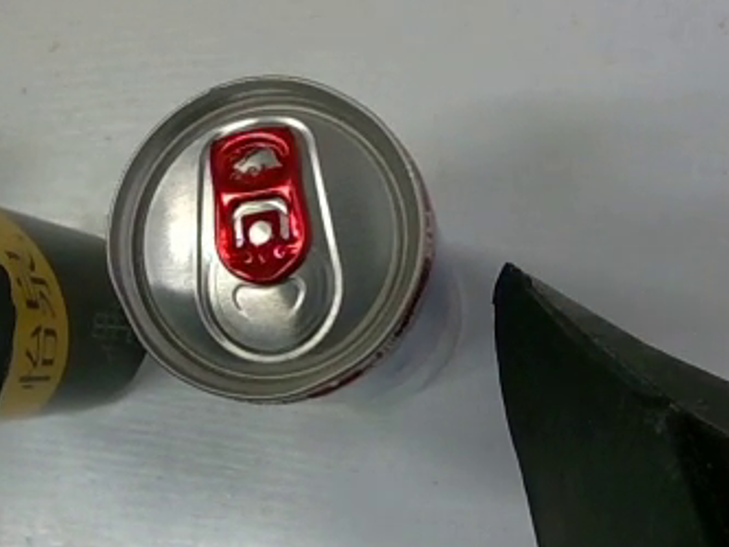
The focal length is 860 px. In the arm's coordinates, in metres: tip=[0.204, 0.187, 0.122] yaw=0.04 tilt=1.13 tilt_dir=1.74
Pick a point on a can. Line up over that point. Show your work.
Can: at (279, 274)
Where the gripper would land: (249, 294)
Error right in the image ≈ 0.010 m
Error up in the image ≈ 0.001 m
Image right, in the arm's axes = (cos(yaw), sin(yaw)) = (cos(0.04), sin(0.04)) = (0.999, 0.040)
Image up, in the arm's axes = (-sin(yaw), cos(yaw)) = (-0.040, 0.999)
Move = error right × image right + error up × image up = 0.010 × (0.999, 0.040) + 0.001 × (-0.040, 0.999) = (0.010, 0.001) m
Goal = tip + move = (0.204, 0.187) + (0.010, 0.001) = (0.214, 0.188) m
Length of the move = √(0.010² + 0.001²) = 0.010 m
Already lined up (within 0.02 m)? 0.010 < 0.02, so yes
